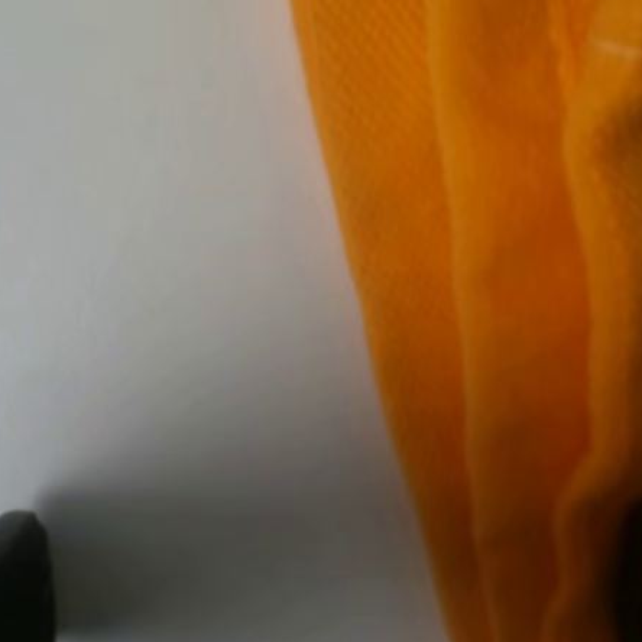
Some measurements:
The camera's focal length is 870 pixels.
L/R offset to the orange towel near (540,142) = Right by 0.025 m
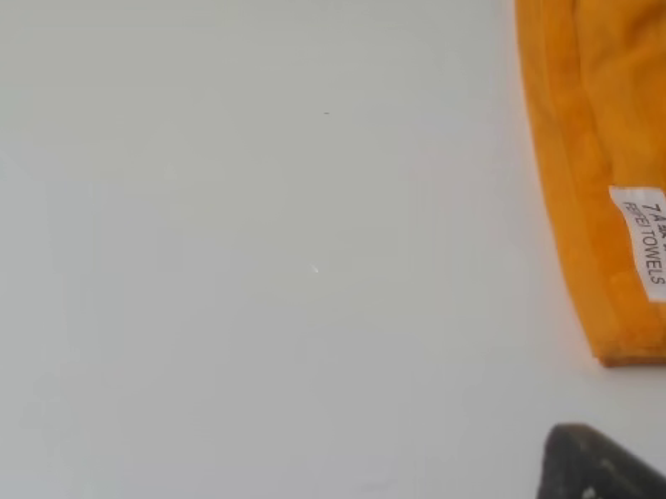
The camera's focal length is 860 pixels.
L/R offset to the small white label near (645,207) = Right by 0.226 m
